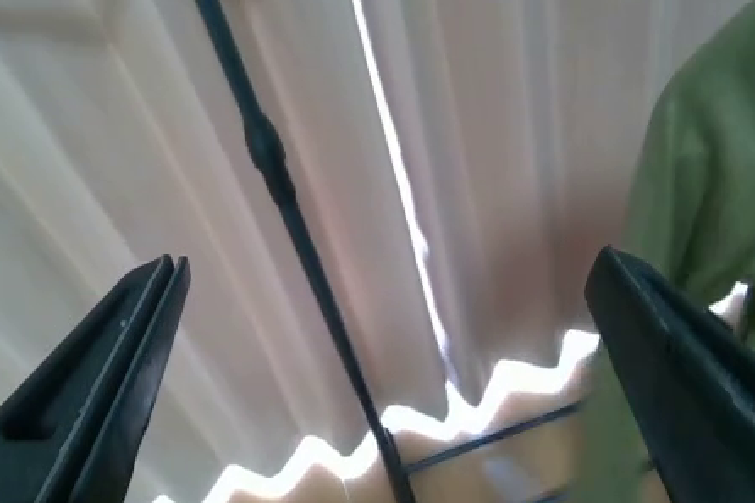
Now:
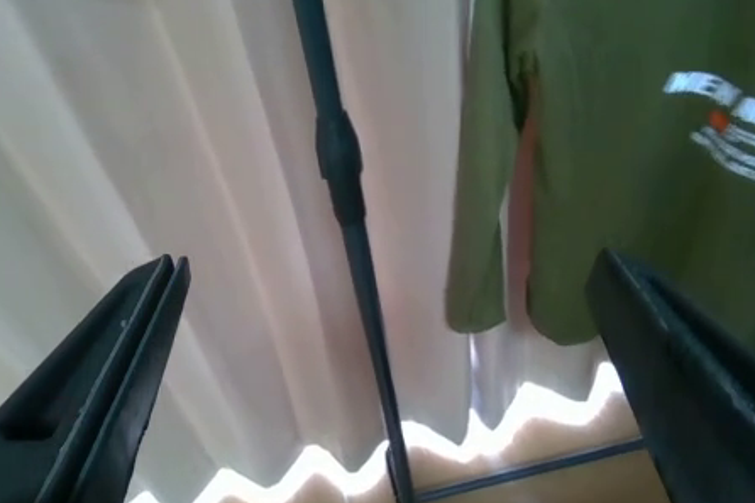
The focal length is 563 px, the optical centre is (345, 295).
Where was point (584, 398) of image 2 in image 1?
[555, 364]
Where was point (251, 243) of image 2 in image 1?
[224, 246]
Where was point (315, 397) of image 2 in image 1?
[303, 387]
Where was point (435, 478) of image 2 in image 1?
[422, 452]
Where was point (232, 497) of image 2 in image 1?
[240, 490]
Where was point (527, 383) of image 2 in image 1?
[502, 360]
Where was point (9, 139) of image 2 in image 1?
[12, 175]
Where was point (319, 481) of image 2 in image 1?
[318, 470]
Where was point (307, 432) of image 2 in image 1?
[302, 425]
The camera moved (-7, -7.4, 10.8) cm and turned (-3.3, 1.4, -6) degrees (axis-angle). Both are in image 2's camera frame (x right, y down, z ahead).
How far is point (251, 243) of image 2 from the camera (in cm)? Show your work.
Same point in image 1: (224, 246)
Lens distortion: small
Without the rotation = (224, 246) rotated by (3.3, -1.4, 6) degrees = (216, 200)
Parallax in y = 200 - 243 = -43 px
Pixels from centre = 200 - 295 = -95 px
Depth = (focal length * move down - pixels from centre * move ahead) / parallax = (563 * (-7.4) - (-95) * 10.8) / (-43) = (-4166.2 - (-1026)) / (-43) = -3140.2 / (-43) = 73.0 cm
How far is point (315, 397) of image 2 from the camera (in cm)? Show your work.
Same point in image 1: (303, 387)
Lens distortion: small
Without the rotation = (303, 387) rotated by (3.3, -1.4, 6) degrees = (282, 349)
Parallax in y = 349 - 397 = -48 px
Pixels from centre = 349 - 295 = 54 px
Depth = (focal length * move down - pixels from centre * move ahead) / parallax = (563 * (-7.4) - 54 * 10.8) / (-48) = (-4166.2 - 583.2) / (-48) = -4749.4 / (-48) = 98.9 cm
